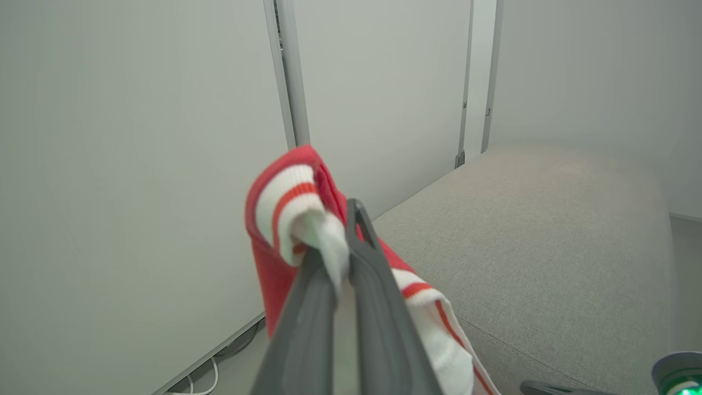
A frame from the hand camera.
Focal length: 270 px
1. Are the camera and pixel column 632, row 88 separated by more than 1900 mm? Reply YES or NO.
NO
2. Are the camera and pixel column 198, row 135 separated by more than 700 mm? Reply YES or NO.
NO
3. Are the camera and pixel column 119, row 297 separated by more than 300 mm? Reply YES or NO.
YES
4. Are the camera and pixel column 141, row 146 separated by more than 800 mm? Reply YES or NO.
NO
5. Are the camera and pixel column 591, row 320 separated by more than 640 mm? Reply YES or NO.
NO
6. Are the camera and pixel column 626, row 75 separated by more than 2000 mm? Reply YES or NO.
NO
